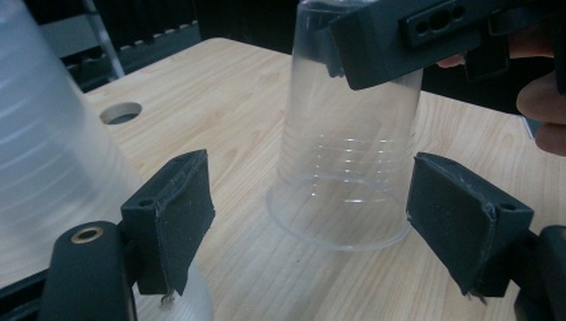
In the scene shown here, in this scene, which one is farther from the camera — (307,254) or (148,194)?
(307,254)

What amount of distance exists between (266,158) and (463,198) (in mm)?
219

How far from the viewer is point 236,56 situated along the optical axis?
46.7cm

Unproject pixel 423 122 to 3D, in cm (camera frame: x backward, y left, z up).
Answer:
(-32.6, -16.1, 4.3)

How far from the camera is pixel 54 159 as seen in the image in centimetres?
7.4

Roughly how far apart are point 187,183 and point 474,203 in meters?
0.076

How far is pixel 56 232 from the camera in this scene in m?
0.078

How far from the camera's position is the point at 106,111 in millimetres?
361

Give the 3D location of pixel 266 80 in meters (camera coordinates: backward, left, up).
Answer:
(-0.404, 0.022, 0.111)

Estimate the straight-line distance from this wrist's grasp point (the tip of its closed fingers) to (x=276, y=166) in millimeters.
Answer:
165

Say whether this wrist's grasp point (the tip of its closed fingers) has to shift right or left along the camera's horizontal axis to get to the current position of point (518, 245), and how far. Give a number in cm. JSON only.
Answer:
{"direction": "right", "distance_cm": 4.5}

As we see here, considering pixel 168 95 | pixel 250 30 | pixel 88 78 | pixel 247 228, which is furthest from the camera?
pixel 88 78

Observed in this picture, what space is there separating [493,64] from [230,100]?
285mm

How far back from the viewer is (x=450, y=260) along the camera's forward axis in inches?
3.21

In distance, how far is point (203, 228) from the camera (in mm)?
94

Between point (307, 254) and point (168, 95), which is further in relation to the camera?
point (168, 95)

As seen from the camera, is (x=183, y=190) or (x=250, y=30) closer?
(x=183, y=190)

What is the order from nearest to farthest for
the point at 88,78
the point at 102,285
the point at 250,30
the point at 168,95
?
1. the point at 102,285
2. the point at 168,95
3. the point at 250,30
4. the point at 88,78

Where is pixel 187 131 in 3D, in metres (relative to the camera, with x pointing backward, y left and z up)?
(-0.321, 0.105, 0.032)

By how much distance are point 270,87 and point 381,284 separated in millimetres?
281

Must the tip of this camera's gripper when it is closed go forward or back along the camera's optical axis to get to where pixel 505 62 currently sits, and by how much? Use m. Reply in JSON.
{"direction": "forward", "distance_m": 0.023}

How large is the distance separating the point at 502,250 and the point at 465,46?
0.188ft

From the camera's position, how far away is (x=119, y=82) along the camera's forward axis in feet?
1.352

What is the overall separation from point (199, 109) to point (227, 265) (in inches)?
8.44

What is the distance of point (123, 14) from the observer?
6.389 feet

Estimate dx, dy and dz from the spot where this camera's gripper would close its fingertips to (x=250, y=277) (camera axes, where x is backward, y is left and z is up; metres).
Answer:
(-0.084, 0.032, -0.073)

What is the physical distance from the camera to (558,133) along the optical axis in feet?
0.432
